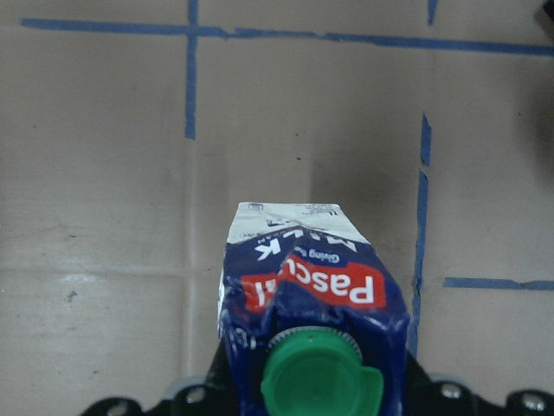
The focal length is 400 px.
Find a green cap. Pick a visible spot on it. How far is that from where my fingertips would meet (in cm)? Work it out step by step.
Where the fingertips would meet: at (308, 354), depth ~ 16.0 cm
Green cap: at (316, 376), depth ~ 11.8 cm
Forward = object depth - fingertip depth = 11.8 - 16.0 = -4.2 cm
Right of the fingertips ~ -0.1 cm
Down from the fingertips ~ -0.9 cm
Straight-line distance = sqrt(forward**2 + right**2 + down**2) = sqrt((-4.2)**2 + (-0.1)**2 + (-0.9)**2) = 4.3 cm
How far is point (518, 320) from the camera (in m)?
0.422
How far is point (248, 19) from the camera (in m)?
0.387
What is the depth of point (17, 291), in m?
0.402
